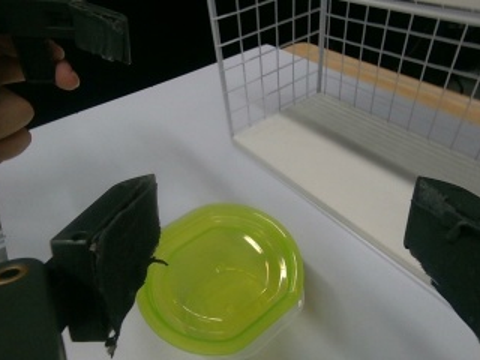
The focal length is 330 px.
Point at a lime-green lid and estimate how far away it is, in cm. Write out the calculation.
Location: (213, 297)
Endpoints: (154, 329), (281, 226)
Size in the image = sqrt((281 - 154)^2 + (329 - 226)^2) = 164 px
Actual size ≈ 10.0 cm
Depth = focal length * actual size / size in the image = 330 * 10.0 / 164 = 20.1 cm
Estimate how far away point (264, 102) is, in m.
0.47
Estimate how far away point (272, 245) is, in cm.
21.9
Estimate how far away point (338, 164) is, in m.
0.34
